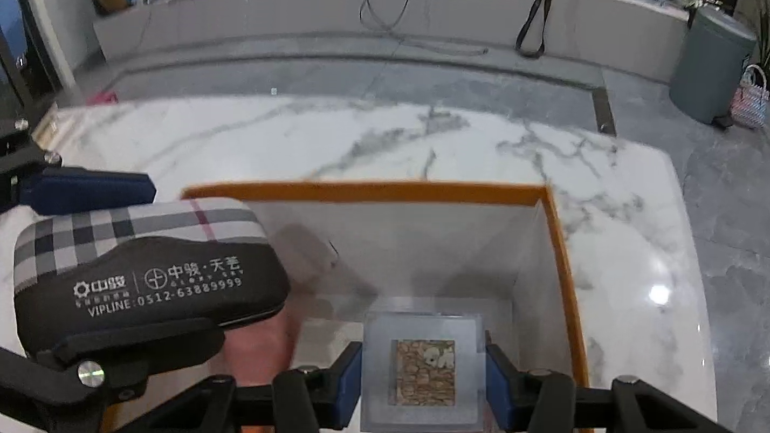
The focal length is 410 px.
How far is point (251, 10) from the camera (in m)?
1.442
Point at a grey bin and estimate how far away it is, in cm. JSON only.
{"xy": [717, 51], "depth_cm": 94.8}
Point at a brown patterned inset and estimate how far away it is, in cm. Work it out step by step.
Position in the image: (424, 362)
Opposite edges: (425, 340), (425, 405)
Size in the image = 405 - 340 = 65 px
Real size ≈ 2.2 cm
Distance from the camera = focal length × real size / size in the image = 410 × 2.2 / 65 = 13.9 cm
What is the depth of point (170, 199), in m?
0.368
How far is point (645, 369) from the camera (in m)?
0.259
